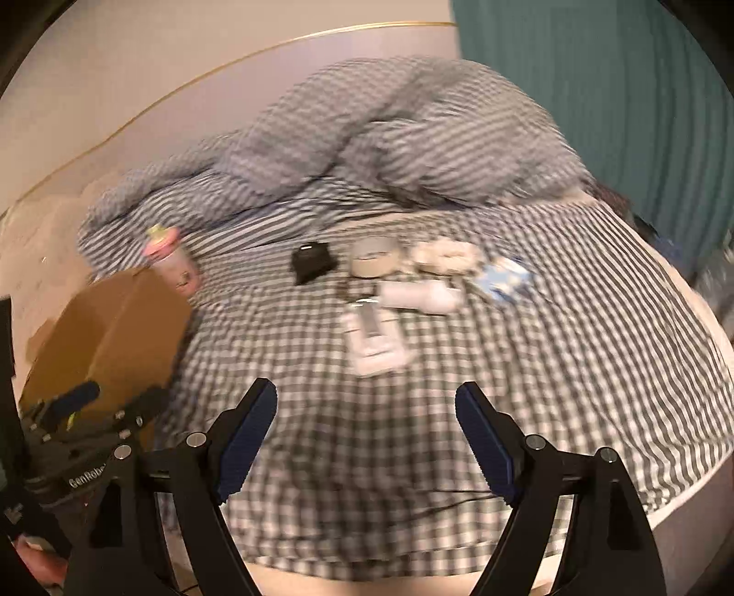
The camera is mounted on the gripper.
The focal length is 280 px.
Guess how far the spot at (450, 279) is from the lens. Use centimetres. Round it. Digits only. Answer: 40
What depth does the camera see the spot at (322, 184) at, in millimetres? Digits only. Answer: 537
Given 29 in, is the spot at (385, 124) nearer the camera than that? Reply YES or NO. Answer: YES
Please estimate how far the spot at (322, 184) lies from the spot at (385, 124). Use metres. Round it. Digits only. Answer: 0.18
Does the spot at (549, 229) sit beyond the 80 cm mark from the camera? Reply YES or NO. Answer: NO
